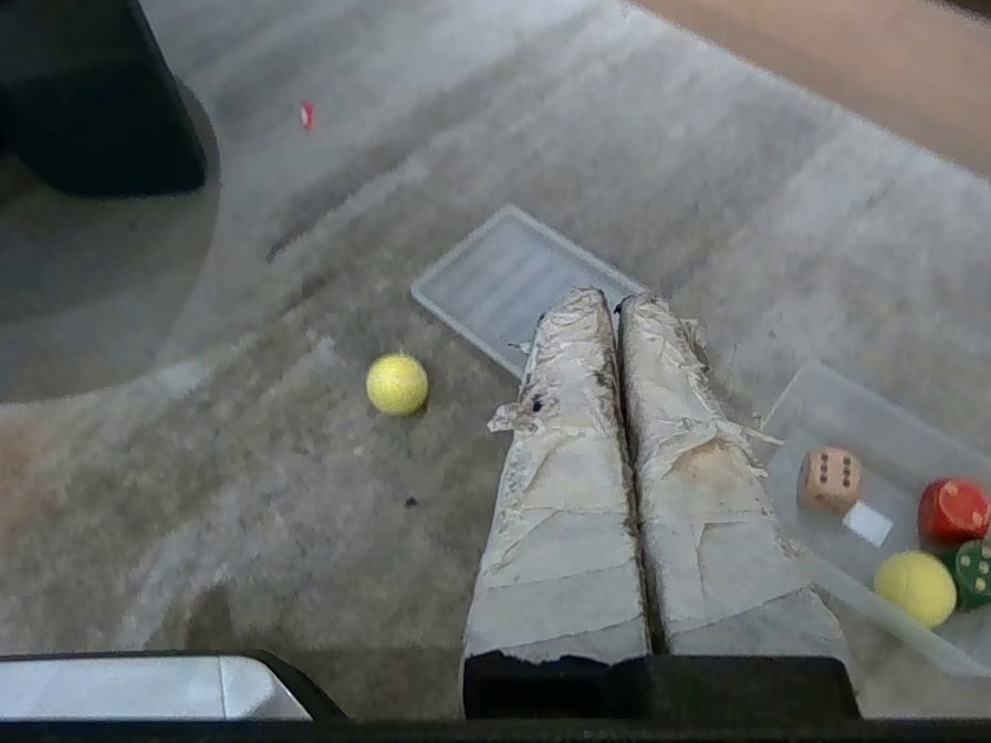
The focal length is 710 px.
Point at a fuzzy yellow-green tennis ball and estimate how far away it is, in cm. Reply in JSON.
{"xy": [915, 585], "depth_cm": 59.8}
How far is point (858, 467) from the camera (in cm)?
66.3
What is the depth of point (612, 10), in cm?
115.1
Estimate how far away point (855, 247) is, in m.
0.859
